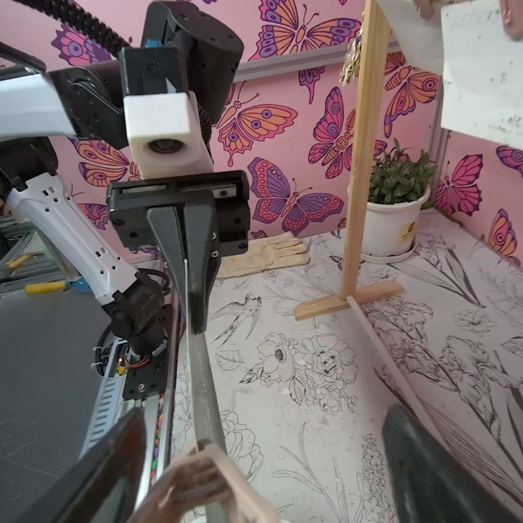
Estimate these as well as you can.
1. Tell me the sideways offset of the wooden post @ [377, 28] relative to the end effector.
Right: 0.121 m.
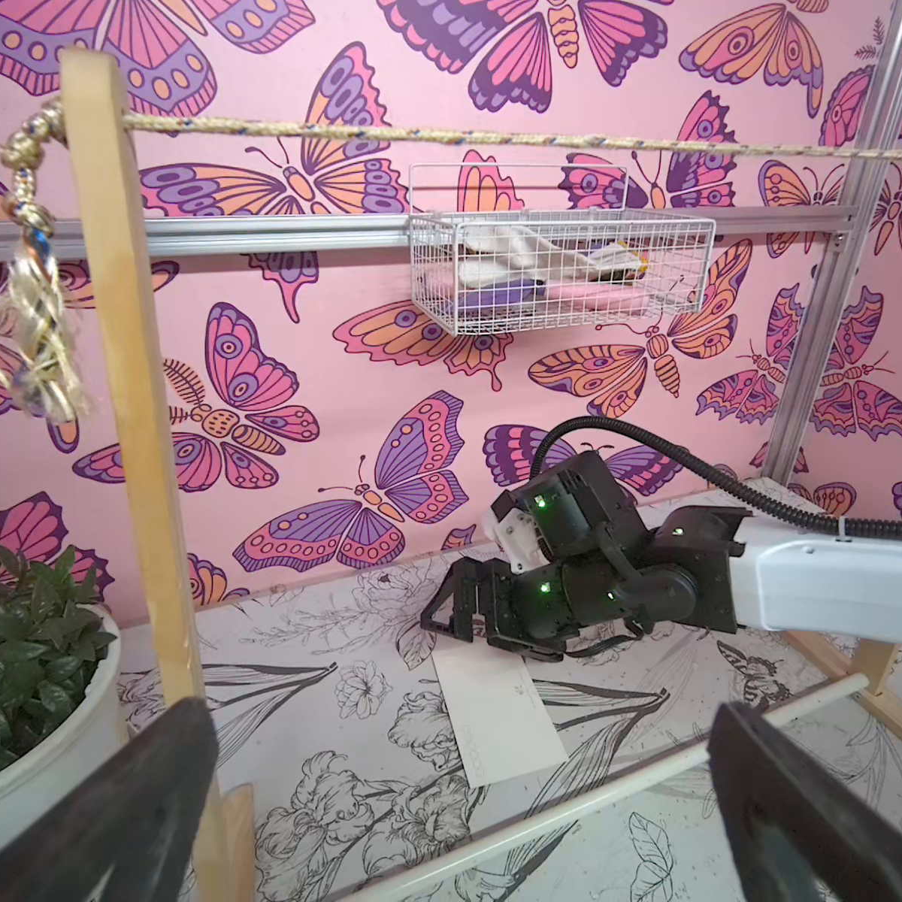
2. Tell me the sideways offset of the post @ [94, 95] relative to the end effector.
Left: 0.095 m.
